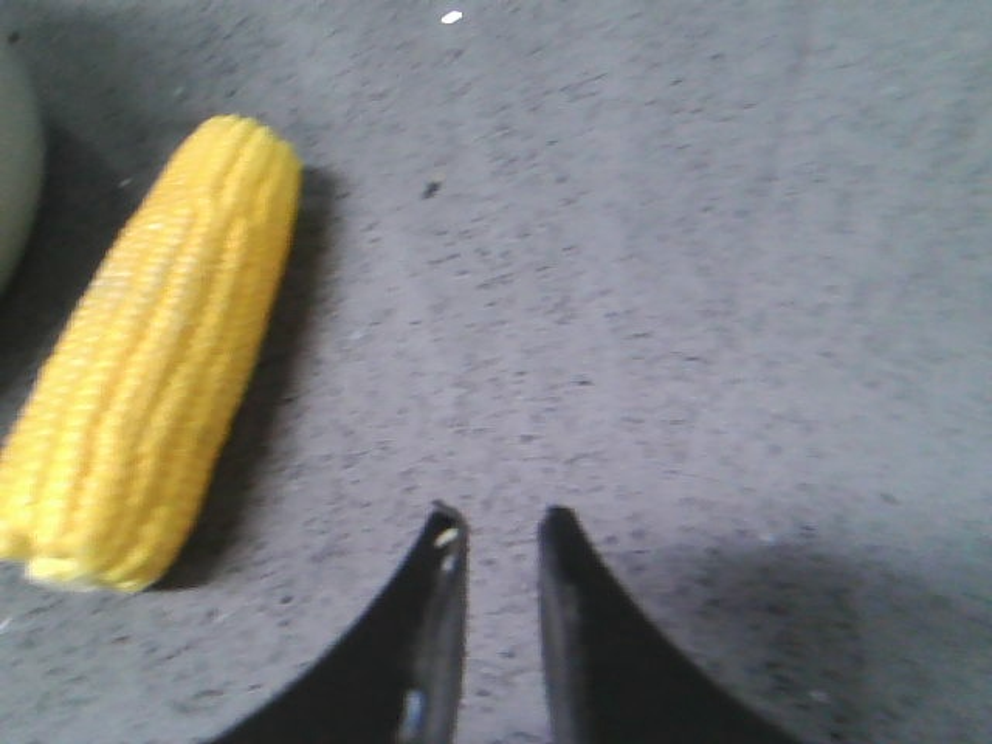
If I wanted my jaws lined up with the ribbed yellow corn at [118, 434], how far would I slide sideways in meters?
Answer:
0.097 meters left
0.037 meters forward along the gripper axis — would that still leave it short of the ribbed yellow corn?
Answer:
yep
